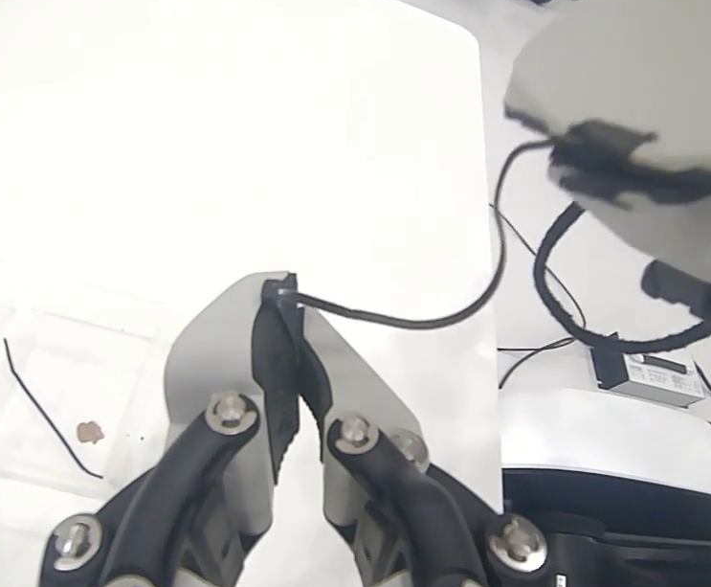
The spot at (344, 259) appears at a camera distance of 33.8 centimeters.
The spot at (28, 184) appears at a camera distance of 27.4 centimeters.
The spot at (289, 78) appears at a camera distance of 42.2 centimeters.
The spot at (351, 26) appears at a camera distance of 50.2 centimeters.
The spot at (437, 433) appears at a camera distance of 29.4 centimeters.
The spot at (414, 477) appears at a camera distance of 8.3 centimeters.
